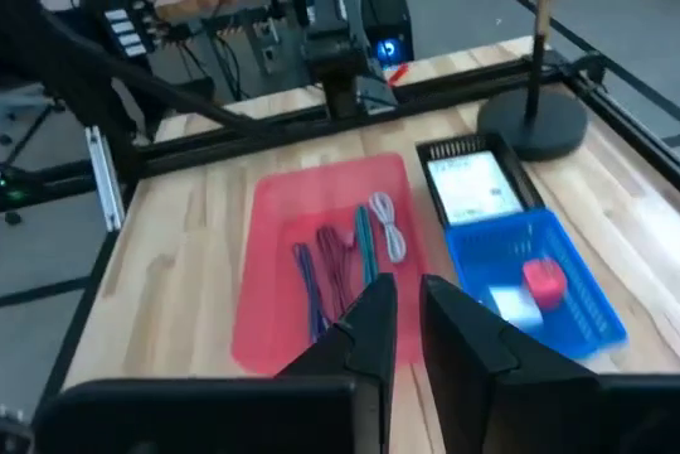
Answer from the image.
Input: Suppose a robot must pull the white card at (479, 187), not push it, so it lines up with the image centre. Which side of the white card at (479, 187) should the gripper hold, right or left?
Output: left
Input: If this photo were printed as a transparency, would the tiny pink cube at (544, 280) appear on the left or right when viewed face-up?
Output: right
